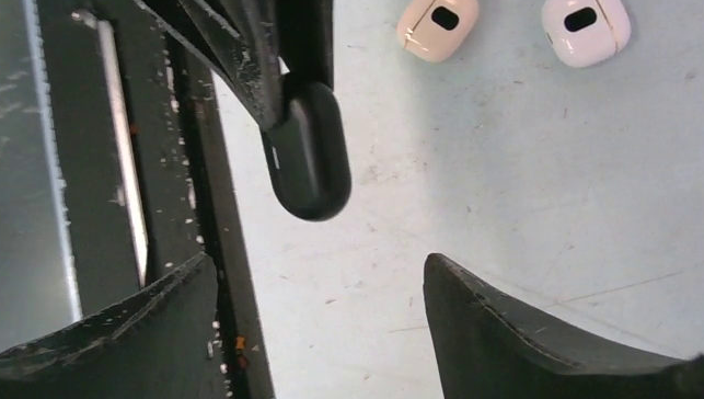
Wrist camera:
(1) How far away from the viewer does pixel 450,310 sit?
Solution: 4.5 inches
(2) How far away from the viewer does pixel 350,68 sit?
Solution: 13.9 inches
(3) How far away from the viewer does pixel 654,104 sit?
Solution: 12.6 inches
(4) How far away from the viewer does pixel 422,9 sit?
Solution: 12.8 inches
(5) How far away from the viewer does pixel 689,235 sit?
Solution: 12.2 inches
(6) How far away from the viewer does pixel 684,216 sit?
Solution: 12.2 inches
